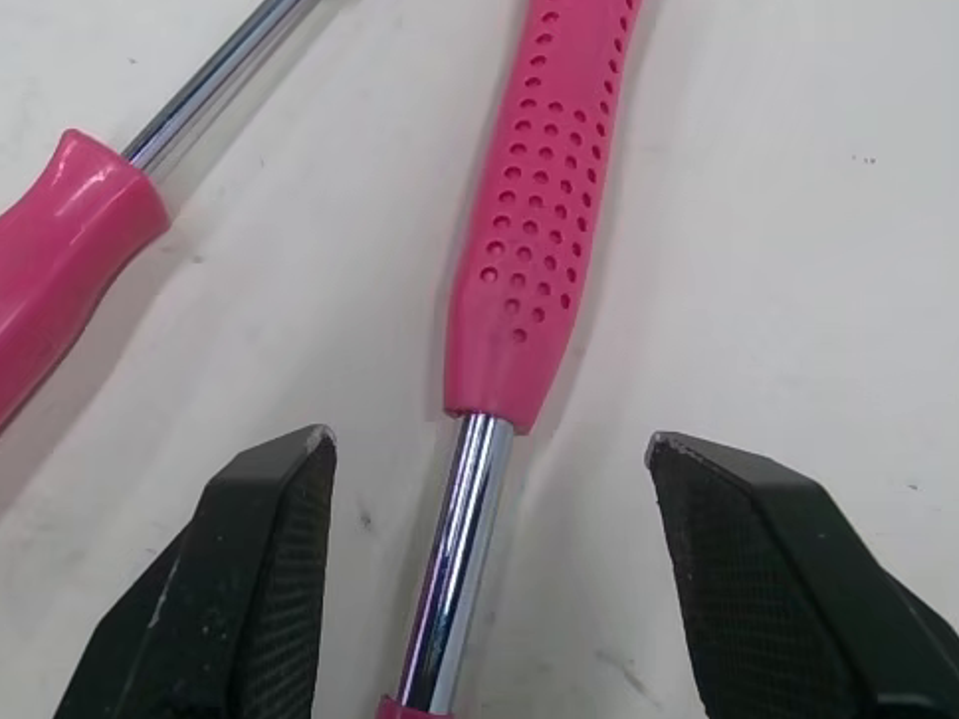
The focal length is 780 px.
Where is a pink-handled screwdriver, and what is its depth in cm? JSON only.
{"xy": [533, 220], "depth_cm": 12.5}
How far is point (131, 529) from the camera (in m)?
0.122
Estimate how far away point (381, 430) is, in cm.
12.8
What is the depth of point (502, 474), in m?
0.120
